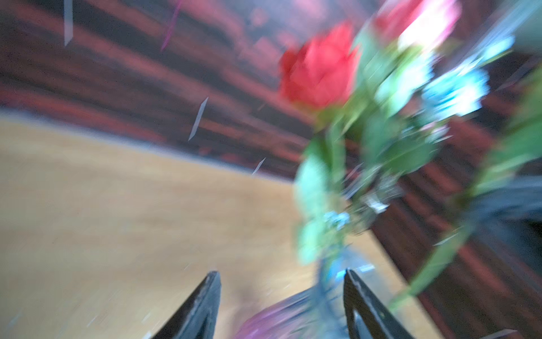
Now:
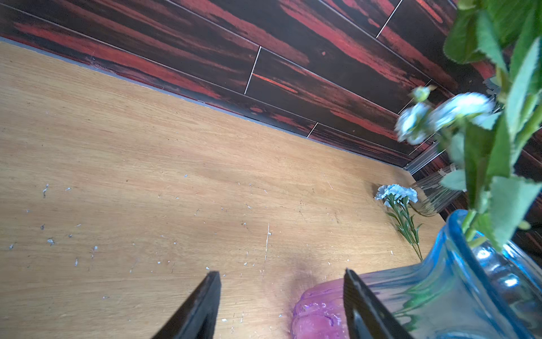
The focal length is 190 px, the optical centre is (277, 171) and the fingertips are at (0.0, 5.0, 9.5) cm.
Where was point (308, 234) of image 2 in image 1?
[250, 267]
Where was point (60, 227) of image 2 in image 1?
out of view
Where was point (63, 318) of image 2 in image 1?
out of view
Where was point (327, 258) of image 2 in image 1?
[268, 287]
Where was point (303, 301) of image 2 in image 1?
[243, 330]
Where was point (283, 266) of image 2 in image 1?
[227, 301]
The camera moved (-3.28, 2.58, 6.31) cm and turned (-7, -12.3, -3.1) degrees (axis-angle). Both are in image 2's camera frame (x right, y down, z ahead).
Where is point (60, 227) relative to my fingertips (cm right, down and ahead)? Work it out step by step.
Match in image 1: out of view, so can't triangulate
Depth by eye ≈ 20.5 cm
Right of the camera ≈ -23.5 cm
Down from the camera ≈ 5.6 cm
Offset = (right, down, depth) − fingertips = (-23.5, 5.6, 20.5) − (0.0, 5.0, 9.5) = (-23.5, 0.6, 11.0) cm
Would the fingertips close on that exact spot? no
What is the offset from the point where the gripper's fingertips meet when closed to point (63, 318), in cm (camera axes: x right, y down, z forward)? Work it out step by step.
Match in image 1: out of view, so can't triangulate
Depth by eye ≈ 16.8 cm
Right of the camera ≈ -19.0 cm
Down from the camera ≈ 12.1 cm
Offset = (right, down, depth) − fingertips = (-19.0, 12.1, 16.8) − (0.0, 5.0, 9.5) = (-19.0, 7.1, 7.3) cm
Would the fingertips close on that exact spot? no
